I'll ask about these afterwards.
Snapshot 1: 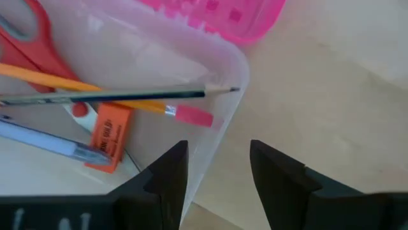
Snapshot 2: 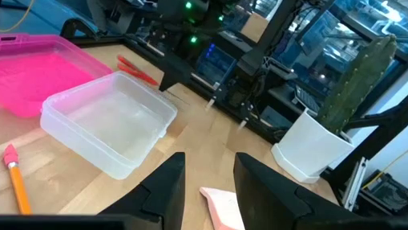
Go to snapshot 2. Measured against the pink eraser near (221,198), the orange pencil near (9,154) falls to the left in the image.
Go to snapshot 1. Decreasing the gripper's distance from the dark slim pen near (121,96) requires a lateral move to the left.
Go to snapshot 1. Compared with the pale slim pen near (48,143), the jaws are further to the right in the image.
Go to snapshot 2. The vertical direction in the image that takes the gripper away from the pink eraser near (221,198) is up.
